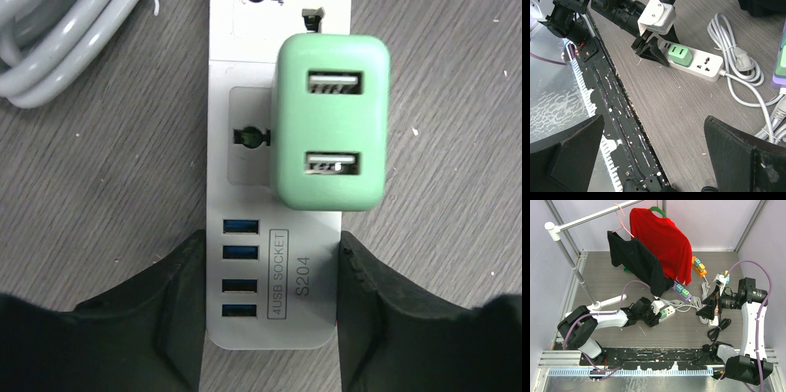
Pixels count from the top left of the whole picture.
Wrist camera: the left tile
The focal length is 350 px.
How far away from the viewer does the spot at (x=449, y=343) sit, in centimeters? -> I'd say 4.9 cm.
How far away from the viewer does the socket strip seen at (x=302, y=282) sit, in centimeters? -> I'd say 12.6 cm.
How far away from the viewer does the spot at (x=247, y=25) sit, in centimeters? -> I'd say 11.8 cm.
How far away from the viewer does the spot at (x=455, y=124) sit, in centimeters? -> I'd say 15.5 cm.
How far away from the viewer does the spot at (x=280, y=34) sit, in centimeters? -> I'd say 11.8 cm.
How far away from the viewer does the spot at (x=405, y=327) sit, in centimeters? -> I'd say 6.1 cm.
